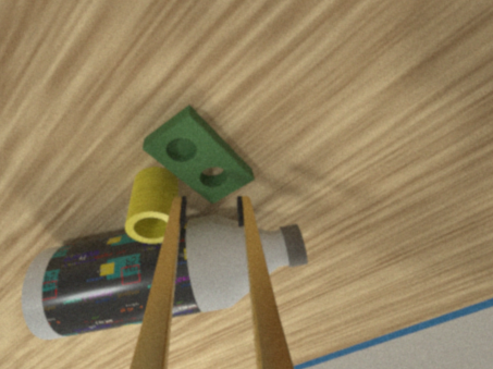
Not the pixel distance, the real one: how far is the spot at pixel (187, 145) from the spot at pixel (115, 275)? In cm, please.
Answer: 10
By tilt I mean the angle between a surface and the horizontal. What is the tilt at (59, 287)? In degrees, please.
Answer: 61
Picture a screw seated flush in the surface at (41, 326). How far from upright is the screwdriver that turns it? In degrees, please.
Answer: 20
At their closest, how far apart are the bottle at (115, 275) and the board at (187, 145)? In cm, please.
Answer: 1
